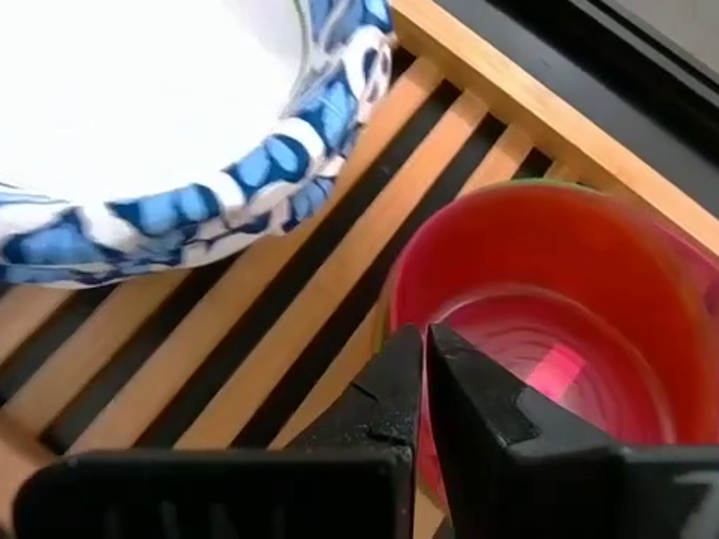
Is the spot at (592, 399) or is the spot at (697, 87) the farther one from the camera? Answer in a sentence.
From the camera's viewpoint, the farther of the spot at (592, 399) and the spot at (697, 87) is the spot at (697, 87).

distance from camera to the red bowl at (568, 324)? Answer in a sentence.
The z-distance from the camera to the red bowl at (568, 324) is 18.1 centimeters.

Guess how far the spot at (565, 437) is from the lens. Answer in a sentence.
From the viewpoint of this photo, the spot at (565, 437) is 6.0 centimeters away.

